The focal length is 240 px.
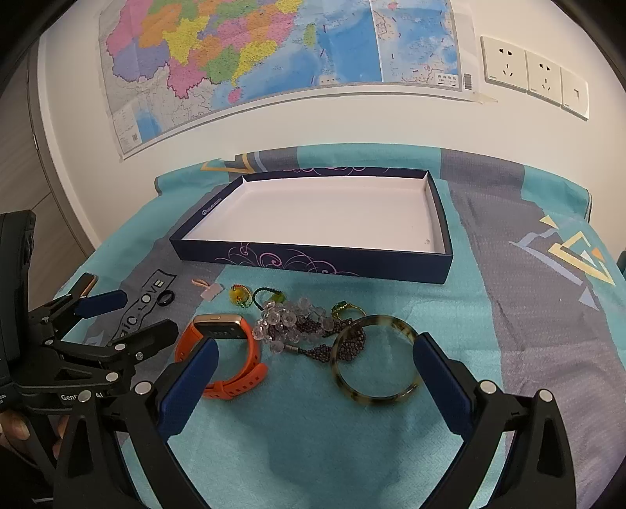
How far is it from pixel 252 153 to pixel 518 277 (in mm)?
479

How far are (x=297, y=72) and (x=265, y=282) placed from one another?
1.197ft

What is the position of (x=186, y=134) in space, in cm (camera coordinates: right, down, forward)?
(-30.2, -32.3, 44.2)

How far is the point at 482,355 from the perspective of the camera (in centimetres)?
12.7

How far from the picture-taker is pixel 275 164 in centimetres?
42.7

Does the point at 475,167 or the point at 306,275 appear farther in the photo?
the point at 475,167

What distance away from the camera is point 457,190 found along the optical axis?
0.929 ft

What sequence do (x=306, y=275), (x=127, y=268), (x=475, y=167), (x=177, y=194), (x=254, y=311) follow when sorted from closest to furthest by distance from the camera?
(x=254, y=311) < (x=306, y=275) < (x=127, y=268) < (x=475, y=167) < (x=177, y=194)

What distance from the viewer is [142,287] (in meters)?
0.240

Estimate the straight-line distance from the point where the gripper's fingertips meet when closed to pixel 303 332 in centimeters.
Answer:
3.7

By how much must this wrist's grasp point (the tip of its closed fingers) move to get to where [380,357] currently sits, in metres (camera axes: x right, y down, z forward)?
(0.043, 0.020, 0.018)

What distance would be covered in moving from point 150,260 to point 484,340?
0.391 meters

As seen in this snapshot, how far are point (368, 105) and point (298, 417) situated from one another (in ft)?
1.398

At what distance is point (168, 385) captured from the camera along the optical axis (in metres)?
0.066

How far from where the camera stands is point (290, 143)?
16.16 inches

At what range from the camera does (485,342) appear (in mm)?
134

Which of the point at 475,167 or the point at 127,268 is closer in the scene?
the point at 127,268

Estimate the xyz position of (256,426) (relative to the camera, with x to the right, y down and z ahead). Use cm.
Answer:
(-3.6, 9.6, 12.3)

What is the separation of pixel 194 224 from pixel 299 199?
0.148 metres

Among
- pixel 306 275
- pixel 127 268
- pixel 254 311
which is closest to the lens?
pixel 254 311

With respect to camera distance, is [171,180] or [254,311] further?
[171,180]

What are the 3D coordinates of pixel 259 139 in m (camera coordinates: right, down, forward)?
(-0.109, -0.262, 0.419)

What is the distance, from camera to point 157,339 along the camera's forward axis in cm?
12.4

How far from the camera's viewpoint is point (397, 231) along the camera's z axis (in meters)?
0.241

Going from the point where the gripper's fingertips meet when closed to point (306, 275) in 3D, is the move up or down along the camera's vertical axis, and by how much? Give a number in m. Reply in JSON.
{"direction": "up", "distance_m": 0.032}

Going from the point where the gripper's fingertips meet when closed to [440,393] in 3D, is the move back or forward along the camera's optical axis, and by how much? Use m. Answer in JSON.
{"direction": "back", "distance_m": 0.053}

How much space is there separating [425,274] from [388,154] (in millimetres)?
268
